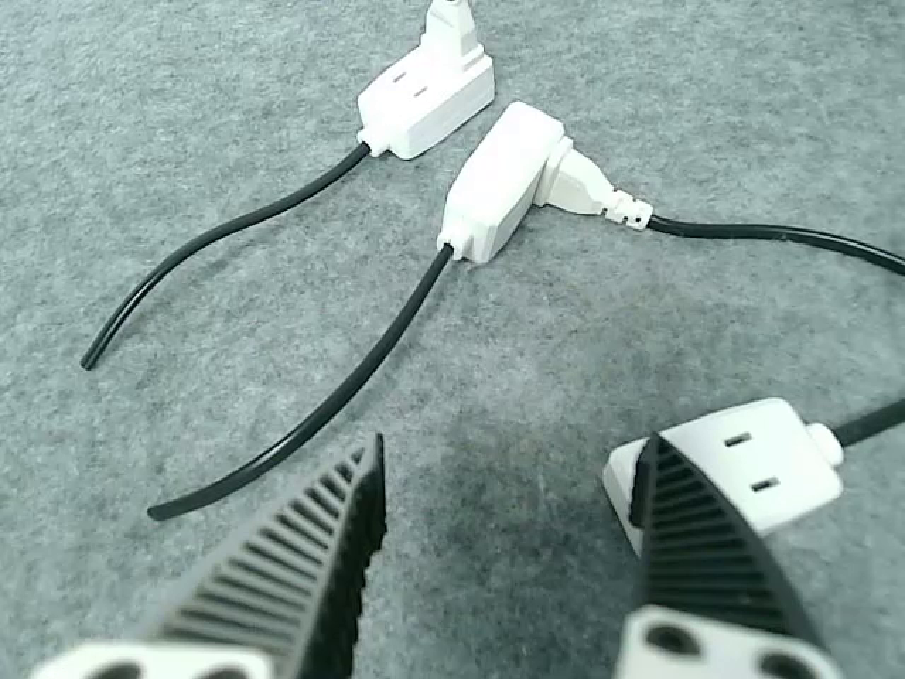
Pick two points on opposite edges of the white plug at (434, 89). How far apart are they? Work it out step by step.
Actual span ≈ 3.4 cm
Opposite edges: (398, 61), (470, 117)
Span in pixels = sqrt((470 - 398)^2 + (117 - 61)^2) = 91 px
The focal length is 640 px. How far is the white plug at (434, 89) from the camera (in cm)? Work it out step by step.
Distance from the camera = focal length * actual span / span in pixels = 640 * 3.4 / 91 = 23.9 cm
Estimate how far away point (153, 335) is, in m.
0.218
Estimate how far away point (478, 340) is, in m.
0.202
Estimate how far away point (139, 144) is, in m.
0.269
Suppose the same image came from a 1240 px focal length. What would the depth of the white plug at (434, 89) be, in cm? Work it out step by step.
Distance from the camera = focal length * actual span / span in pixels = 1240 * 3.4 / 91 = 46.3 cm
